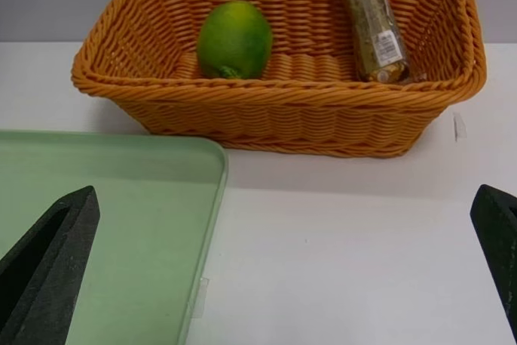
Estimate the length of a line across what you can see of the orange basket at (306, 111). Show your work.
Physical size ~ 29.6 cm
Opposite edges: (73, 61), (483, 54)
Size in pixels = sqrt((483 - 73)**2 + (61 - 54)**2) = 410 px
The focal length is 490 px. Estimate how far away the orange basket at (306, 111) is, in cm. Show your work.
Distance from the camera = focal length * physical size / size in pixels = 490 * 29.6 / 410 = 35.4 cm
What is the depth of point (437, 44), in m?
0.40
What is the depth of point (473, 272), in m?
0.33
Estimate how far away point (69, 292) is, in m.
0.11
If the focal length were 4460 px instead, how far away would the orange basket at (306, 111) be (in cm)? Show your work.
Distance from the camera = focal length * physical size / size in pixels = 4460 * 29.6 / 410 = 322.0 cm
